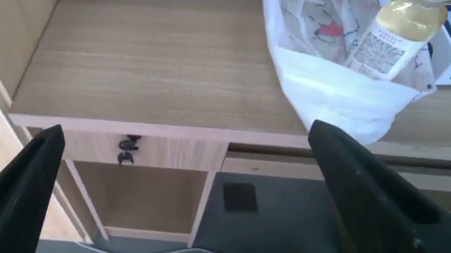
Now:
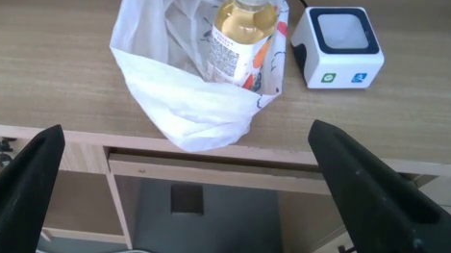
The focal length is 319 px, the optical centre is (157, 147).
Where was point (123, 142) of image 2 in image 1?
[260, 139]
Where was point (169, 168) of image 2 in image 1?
[285, 166]
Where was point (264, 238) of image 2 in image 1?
[322, 235]
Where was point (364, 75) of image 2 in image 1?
out of view
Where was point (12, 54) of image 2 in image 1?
[130, 53]
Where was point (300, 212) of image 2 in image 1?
hidden
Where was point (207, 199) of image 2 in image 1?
[261, 198]
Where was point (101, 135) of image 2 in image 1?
[243, 132]
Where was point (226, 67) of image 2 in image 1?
[381, 65]
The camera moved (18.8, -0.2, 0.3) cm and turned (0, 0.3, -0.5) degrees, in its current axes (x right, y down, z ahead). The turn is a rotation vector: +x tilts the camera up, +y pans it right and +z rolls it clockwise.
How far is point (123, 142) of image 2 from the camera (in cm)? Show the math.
In image 1: (260, 139)
Lens distortion: small
Without the rotation = (260, 139) rotated by (0, -0.3, 0.5) degrees = (258, 140)
Shift in x = 258 - 123 = 135 px
Pixels from centre = 258 - 157 = 101 px
Depth = (focal length * move right - pixels from centre * move ahead) / shift = (319 * 18.8 - 101 * 0.3) / 135 = (5997.2 - 30.3) / 135 = 5966.9 / 135 = 44.2 cm
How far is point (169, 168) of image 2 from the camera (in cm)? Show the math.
In image 1: (285, 166)
Lens distortion: small
Without the rotation = (285, 166) rotated by (0, -0.3, 0.5) degrees = (283, 167)
Shift in x = 283 - 169 = 114 px
Pixels from centre = 283 - 157 = 126 px
Depth = (focal length * move right - pixels from centre * move ahead) / shift = (319 * 18.8 - 126 * 0.3) / 114 = (5997.2 - 37.8) / 114 = 5959.4 / 114 = 52.3 cm
